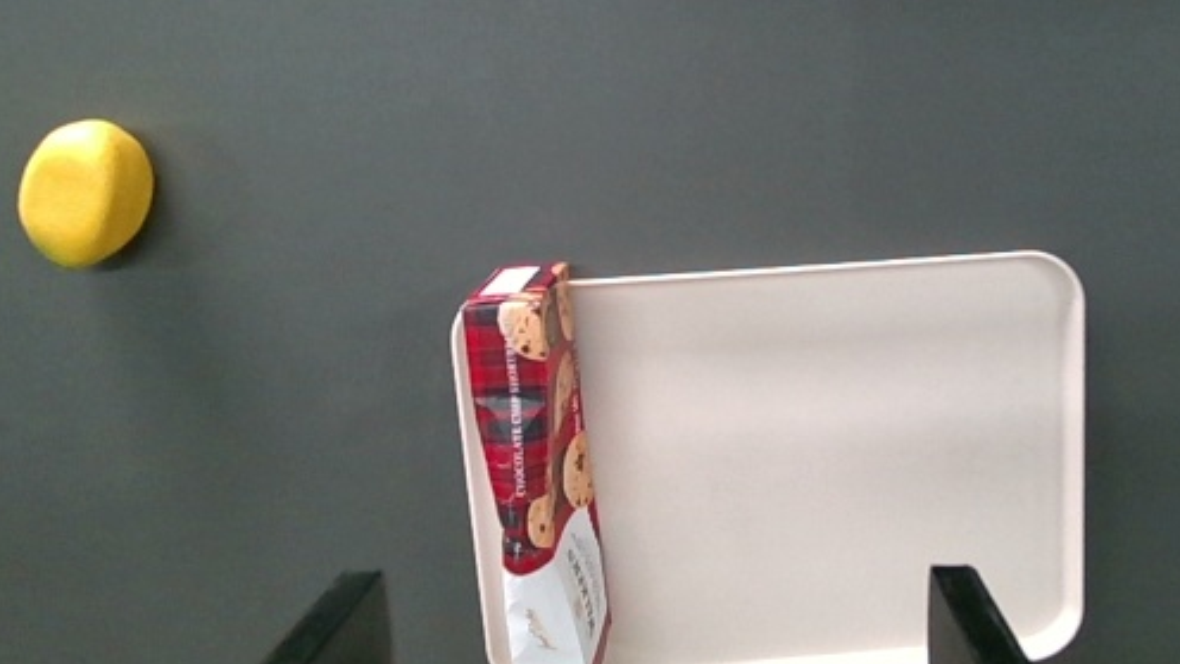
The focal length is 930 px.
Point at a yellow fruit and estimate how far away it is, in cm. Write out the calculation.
Position in the image: (84, 193)
Endpoints: (33, 245), (137, 140)
Span in pixels = sqrt((137 - 33)**2 + (245 - 140)**2) = 148 px
Real span ~ 7.6 cm
Depth = focal length * real span / span in pixels = 930 * 7.6 / 148 = 47.8 cm
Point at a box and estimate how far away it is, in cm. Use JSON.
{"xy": [543, 481], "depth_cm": 45.8}
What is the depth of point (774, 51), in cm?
51.6
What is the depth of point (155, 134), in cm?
51.2
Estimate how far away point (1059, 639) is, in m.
0.564
